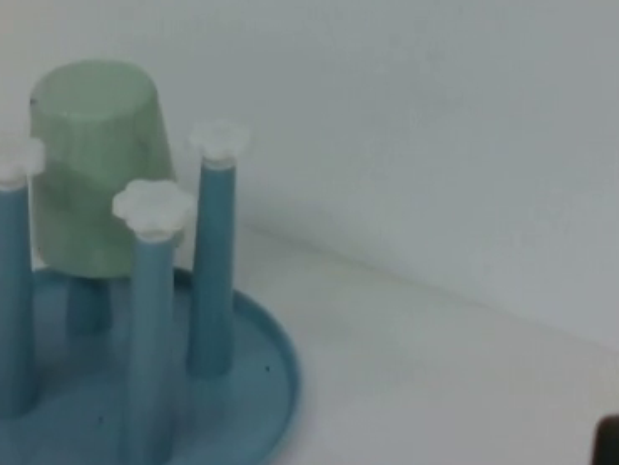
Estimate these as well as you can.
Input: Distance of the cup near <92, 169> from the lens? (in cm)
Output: Looks like 40.6 cm.
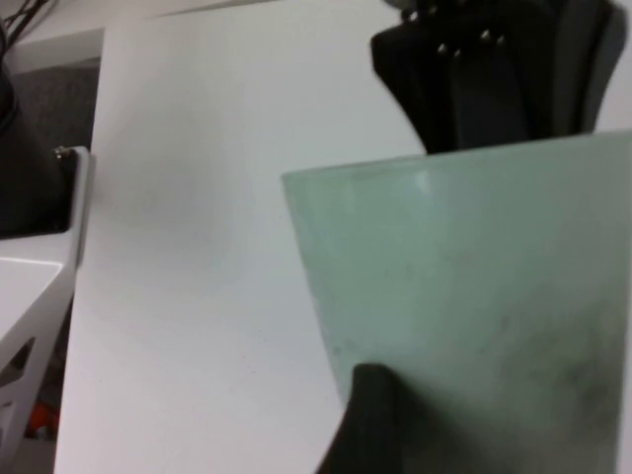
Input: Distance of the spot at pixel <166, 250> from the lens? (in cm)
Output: Looks like 44.2 cm.
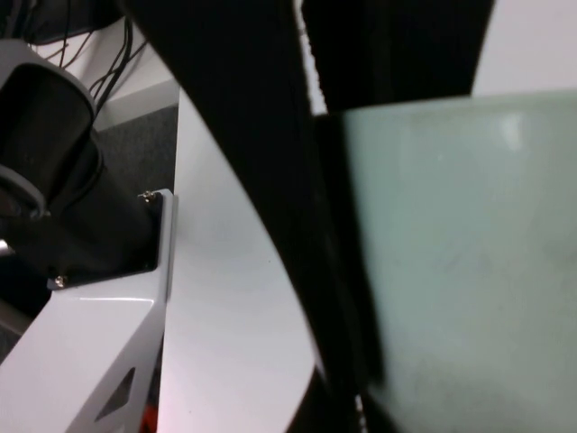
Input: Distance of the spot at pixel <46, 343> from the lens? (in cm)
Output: Looks like 45.2 cm.
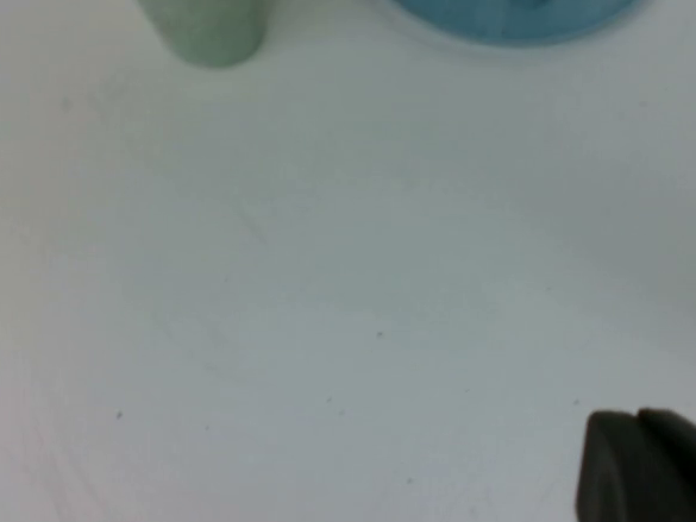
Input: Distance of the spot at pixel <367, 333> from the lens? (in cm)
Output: Looks like 34.5 cm.
